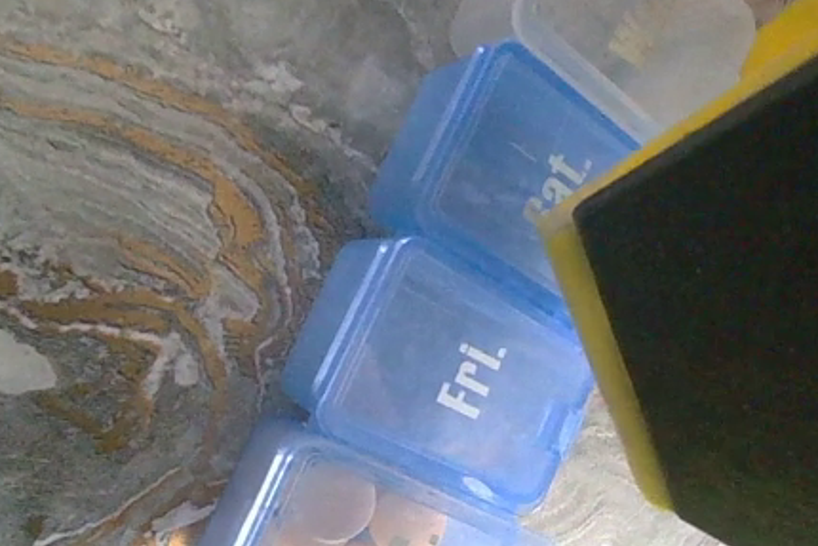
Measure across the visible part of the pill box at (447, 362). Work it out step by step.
True span ≈ 2.8 cm
Edges: (395, 466), (488, 281)
Span in pixels = √((488 − 395)² + (466 − 281)²) = 207 px
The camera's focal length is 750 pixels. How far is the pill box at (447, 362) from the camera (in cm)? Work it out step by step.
Depth = focal length × true span ÷ span in pixels = 750 × 2.8 ÷ 207 = 10.1 cm
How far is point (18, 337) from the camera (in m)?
0.095
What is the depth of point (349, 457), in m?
0.097
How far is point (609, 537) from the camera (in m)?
0.151
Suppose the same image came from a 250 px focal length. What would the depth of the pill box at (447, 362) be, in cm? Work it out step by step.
Depth = focal length × true span ÷ span in pixels = 250 × 2.8 ÷ 207 = 3.4 cm
